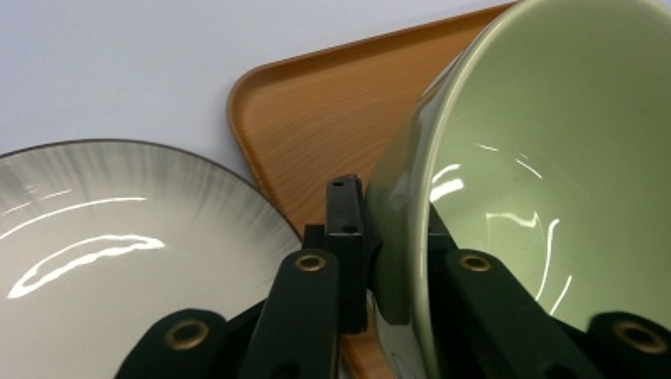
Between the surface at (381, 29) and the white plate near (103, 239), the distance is 222 mm.
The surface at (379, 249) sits 88 mm from the camera.
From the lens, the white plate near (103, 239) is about 166 mm away.
